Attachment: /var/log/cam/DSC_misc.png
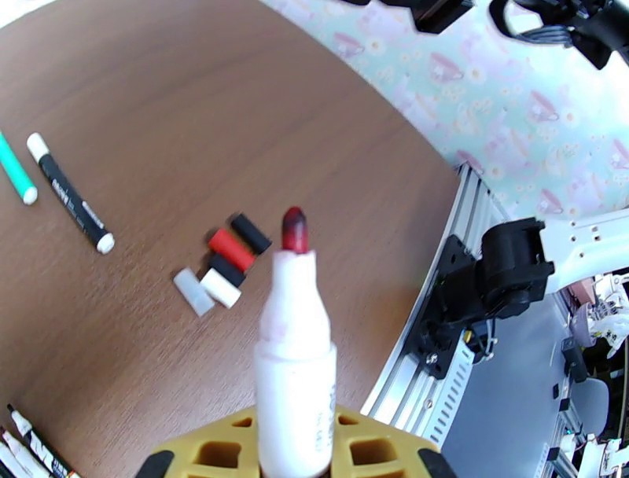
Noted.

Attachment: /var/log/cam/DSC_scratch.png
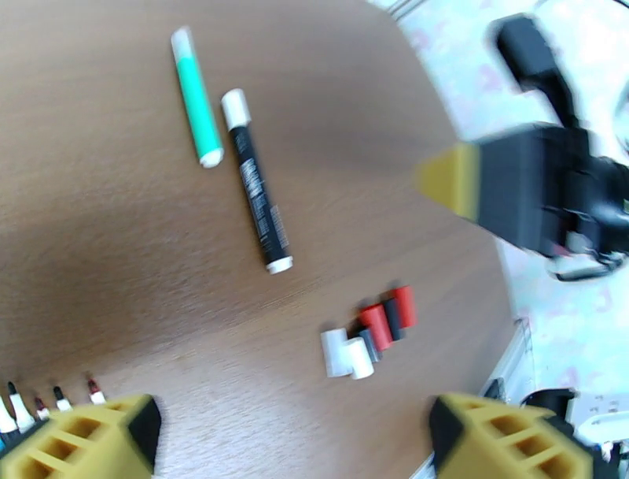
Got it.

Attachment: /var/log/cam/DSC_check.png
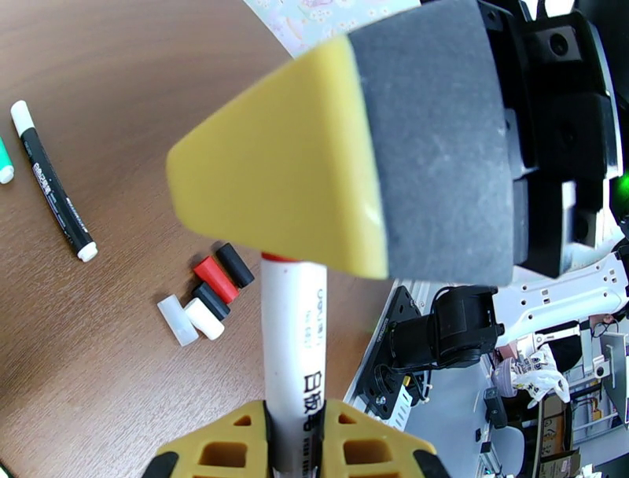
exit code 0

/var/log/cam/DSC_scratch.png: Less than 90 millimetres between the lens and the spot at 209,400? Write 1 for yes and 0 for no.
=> 0
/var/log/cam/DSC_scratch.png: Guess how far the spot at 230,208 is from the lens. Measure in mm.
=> about 231 millimetres
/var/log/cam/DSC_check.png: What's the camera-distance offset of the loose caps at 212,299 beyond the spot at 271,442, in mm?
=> about 165 millimetres
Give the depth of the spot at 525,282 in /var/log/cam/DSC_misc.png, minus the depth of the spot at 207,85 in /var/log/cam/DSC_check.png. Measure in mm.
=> -89 millimetres
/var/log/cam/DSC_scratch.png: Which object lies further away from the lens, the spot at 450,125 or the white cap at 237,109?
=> the spot at 450,125
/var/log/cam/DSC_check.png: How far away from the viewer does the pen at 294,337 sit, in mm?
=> about 74 millimetres
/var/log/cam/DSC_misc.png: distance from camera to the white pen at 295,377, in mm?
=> about 51 millimetres
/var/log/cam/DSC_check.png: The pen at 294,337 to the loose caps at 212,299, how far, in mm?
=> about 181 millimetres
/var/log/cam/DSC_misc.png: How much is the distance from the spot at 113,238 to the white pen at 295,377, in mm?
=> about 239 millimetres
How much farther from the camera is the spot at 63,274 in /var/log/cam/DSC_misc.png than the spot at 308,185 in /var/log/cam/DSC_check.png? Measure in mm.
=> 162 millimetres
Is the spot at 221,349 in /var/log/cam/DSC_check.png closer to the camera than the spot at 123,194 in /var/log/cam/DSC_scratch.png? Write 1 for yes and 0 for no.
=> 0
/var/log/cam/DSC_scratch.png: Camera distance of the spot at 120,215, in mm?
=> about 184 millimetres
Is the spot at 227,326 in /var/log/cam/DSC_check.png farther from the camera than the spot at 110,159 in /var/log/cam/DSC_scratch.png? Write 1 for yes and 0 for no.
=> 1
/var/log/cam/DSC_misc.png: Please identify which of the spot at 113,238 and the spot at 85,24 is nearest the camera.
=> the spot at 113,238
